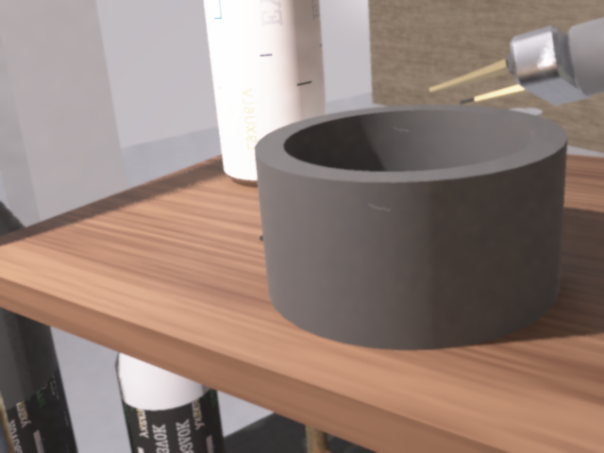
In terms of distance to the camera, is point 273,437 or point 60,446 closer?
point 60,446

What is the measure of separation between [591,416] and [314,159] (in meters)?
0.126

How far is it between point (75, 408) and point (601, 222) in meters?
2.034

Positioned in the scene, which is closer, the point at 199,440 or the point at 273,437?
the point at 199,440

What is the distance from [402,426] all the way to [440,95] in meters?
5.148

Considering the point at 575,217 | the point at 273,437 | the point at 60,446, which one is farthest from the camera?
the point at 273,437

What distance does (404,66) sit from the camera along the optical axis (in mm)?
5406

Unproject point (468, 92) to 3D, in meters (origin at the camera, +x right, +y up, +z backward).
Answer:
(1.118, 0.902, -4.880)

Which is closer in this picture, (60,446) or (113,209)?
(113,209)

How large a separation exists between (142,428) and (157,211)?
17.7 centimetres

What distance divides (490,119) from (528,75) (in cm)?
51.2

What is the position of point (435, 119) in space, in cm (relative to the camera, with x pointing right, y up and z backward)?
(4.7, 3.8, -25.8)

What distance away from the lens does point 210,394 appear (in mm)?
454

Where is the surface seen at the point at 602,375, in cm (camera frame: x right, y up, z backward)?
(7.4, -3.7, -18.0)

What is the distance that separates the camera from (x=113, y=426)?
199.1 centimetres

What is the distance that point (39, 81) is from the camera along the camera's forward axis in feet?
7.801

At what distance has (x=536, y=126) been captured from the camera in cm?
22.3

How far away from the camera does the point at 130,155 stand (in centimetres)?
485.3

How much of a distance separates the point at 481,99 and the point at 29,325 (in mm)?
633

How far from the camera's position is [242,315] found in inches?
8.86

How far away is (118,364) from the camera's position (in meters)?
0.443

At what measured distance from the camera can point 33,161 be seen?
7.969ft

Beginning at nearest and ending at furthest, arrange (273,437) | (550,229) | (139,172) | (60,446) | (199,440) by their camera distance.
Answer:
(550,229), (60,446), (199,440), (273,437), (139,172)
